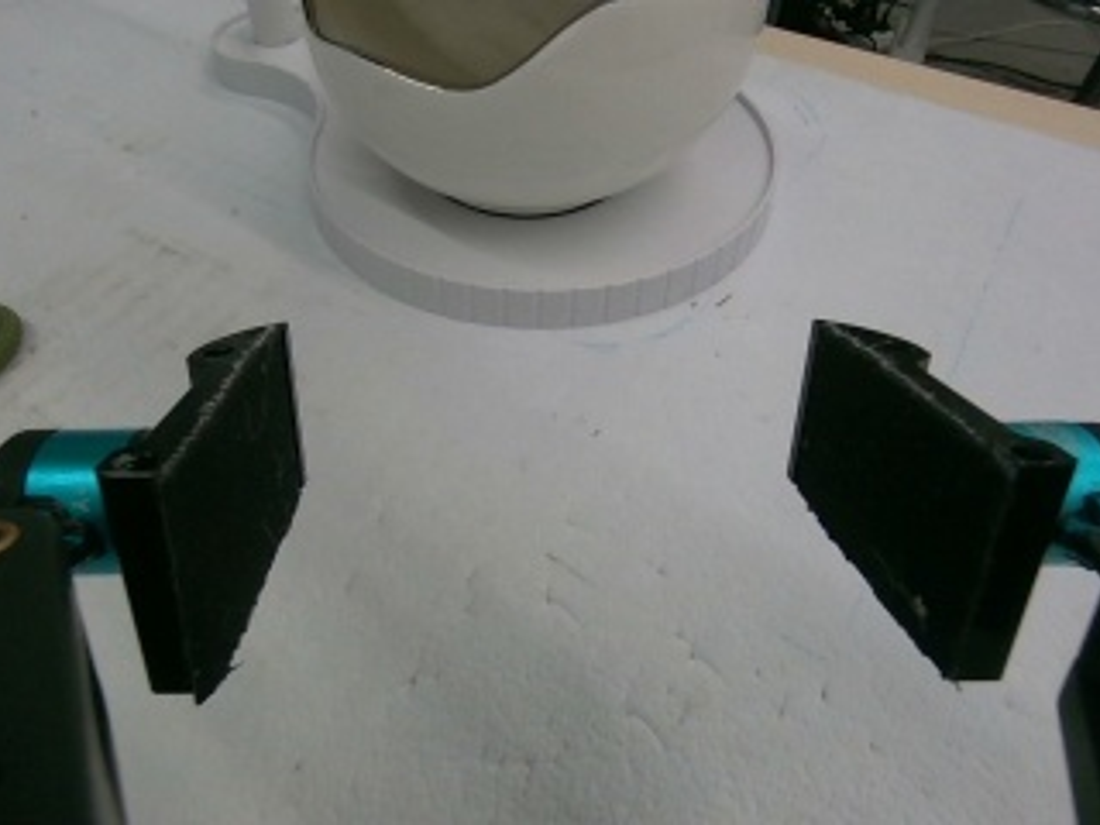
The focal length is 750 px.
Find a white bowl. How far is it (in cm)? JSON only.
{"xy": [527, 101], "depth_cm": 18.4}
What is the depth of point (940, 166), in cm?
27.9
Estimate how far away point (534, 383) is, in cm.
21.4
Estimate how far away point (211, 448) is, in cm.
8.3
